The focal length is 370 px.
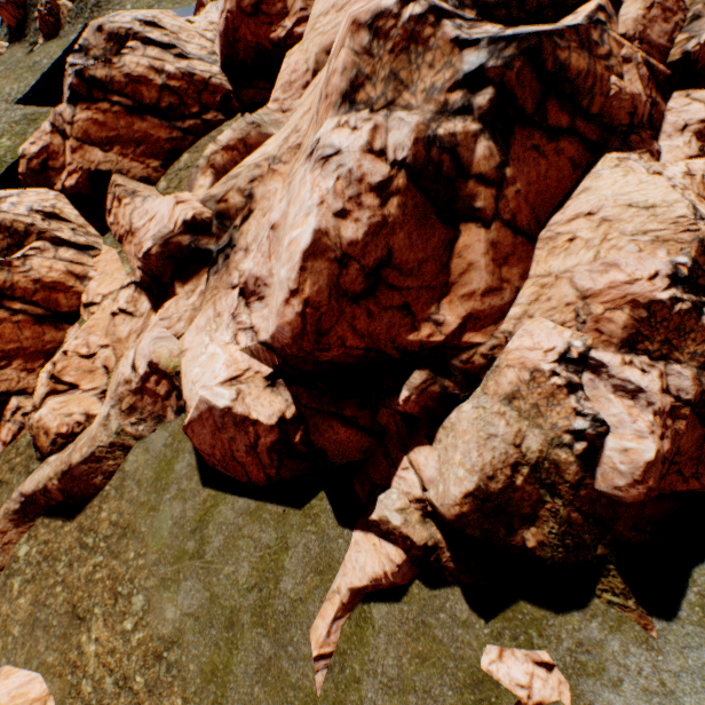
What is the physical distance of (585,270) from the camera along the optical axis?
8.30m

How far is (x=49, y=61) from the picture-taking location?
48430mm

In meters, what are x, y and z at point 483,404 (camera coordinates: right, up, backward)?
(3.24, -1.29, -9.13)

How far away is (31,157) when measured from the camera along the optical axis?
84.5ft

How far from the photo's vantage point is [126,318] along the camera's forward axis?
62.5 ft

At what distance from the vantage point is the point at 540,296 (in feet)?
30.1

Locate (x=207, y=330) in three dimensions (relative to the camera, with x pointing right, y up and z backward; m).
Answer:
(-5.99, 0.93, -15.07)

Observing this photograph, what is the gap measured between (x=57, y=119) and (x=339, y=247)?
29.2 meters

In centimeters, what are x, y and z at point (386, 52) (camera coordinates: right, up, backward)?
(93, 831, -1010)

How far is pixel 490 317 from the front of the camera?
9528 mm

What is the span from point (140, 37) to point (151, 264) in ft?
64.5

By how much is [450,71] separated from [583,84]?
11.7 feet

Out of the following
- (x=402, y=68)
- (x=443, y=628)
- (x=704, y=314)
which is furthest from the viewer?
(x=402, y=68)

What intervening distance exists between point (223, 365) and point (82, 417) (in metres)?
9.82

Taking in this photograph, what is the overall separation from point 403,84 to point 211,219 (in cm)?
1054

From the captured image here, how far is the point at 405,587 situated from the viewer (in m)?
9.44

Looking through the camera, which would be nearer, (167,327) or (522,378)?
(522,378)

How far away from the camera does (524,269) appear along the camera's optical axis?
9550 millimetres

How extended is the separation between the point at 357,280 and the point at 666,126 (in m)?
10.5

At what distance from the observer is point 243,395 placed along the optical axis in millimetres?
11636

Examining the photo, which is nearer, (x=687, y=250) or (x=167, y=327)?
(x=687, y=250)

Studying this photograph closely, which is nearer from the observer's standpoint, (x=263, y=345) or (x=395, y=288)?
(x=395, y=288)

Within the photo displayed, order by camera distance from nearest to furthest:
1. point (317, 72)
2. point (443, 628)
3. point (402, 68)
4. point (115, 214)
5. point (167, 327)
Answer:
point (443, 628), point (402, 68), point (167, 327), point (317, 72), point (115, 214)
